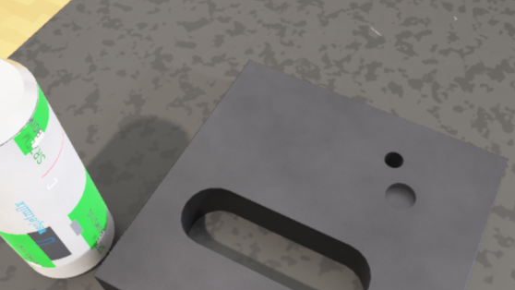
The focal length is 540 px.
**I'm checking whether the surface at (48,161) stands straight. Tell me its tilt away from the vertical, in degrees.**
approx. 0°

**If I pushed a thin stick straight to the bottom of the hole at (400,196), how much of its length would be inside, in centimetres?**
approx. 0.5 centimetres

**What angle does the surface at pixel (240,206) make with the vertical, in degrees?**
approx. 0°

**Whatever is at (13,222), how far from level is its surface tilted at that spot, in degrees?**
approx. 90°

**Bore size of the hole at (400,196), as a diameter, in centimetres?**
approx. 1.8 centimetres

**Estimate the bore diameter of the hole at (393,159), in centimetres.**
approx. 1.2 centimetres

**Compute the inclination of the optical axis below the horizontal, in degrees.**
approx. 55°

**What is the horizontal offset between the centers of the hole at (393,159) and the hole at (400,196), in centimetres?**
approx. 2.5 centimetres

